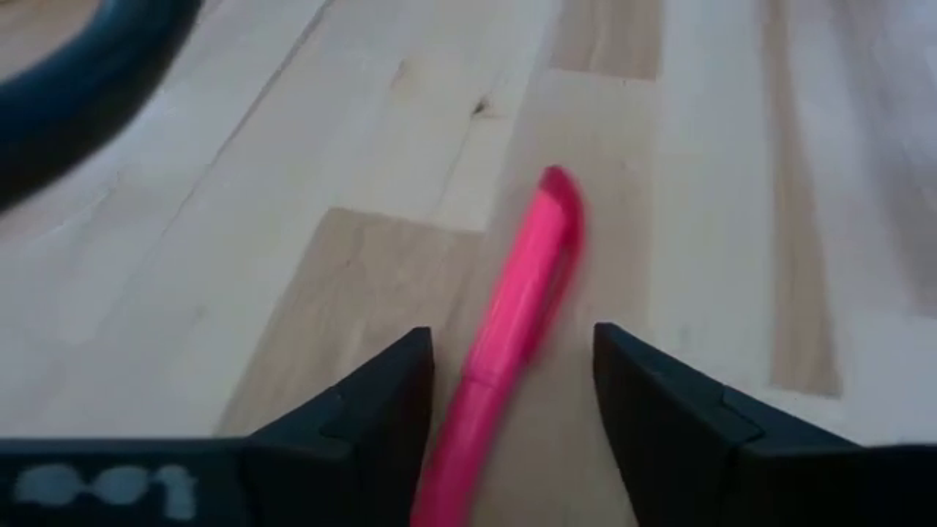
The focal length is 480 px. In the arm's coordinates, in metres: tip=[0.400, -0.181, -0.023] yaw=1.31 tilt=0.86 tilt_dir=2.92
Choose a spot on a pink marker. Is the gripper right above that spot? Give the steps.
Pink marker: at (510, 330)
Spot straight below the gripper: (515, 351)
Offset right in the image ~ -0.001 m
Offset up in the image ~ 0.003 m
Image right, in the arm's axes = (cos(yaw), sin(yaw)) = (cos(1.31), sin(1.31)) = (0.258, 0.966)
Image up, in the arm's axes = (-sin(yaw), cos(yaw)) = (-0.966, 0.258)
Move = offset right * image right + offset up * image up = -0.001 * (0.258, 0.966) + 0.003 * (-0.966, 0.258) = (-0.003, 0.000) m
Goal = tip + move = (0.400, -0.181) + (-0.003, 0.000) = (0.397, -0.181) m
Length of the move = sqrt((-0.003)**2 + 0.000**2) = 0.003 m
Lined up (within 0.02 m)? 0.003 < 0.02, so yes
